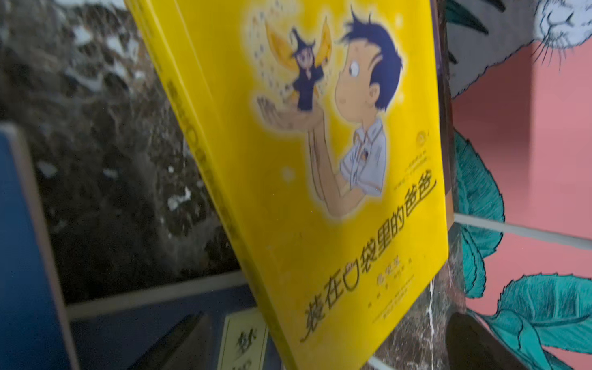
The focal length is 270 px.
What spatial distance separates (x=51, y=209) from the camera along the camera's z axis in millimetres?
121

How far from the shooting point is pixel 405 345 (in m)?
0.351

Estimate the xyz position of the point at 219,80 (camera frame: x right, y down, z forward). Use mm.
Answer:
(-26, -34, 96)

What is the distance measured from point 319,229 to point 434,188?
0.344ft

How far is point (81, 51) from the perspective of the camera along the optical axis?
12.0 cm

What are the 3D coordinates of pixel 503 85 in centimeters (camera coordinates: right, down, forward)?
(28.7, -12.9, 34.2)

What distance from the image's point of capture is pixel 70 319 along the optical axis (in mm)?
109

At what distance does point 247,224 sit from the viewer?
0.363ft

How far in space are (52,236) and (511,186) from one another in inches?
20.05

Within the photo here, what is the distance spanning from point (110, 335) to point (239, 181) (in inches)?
2.99

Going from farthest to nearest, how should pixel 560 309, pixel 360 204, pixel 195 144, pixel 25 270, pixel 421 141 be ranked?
pixel 560 309
pixel 421 141
pixel 360 204
pixel 195 144
pixel 25 270

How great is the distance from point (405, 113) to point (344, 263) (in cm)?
9.0

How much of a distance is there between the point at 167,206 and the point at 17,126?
0.060m

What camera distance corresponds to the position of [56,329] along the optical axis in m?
0.082

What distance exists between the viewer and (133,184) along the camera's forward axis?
0.137m

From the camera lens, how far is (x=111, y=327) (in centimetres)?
11.7

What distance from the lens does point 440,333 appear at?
43.8 centimetres

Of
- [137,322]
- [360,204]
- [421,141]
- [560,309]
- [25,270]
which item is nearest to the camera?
[25,270]

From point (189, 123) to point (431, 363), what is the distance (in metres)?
0.499

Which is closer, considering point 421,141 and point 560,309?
point 421,141

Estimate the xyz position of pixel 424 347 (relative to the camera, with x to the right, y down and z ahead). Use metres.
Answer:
(0.192, 0.224, 0.395)

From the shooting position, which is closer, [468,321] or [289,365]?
[468,321]
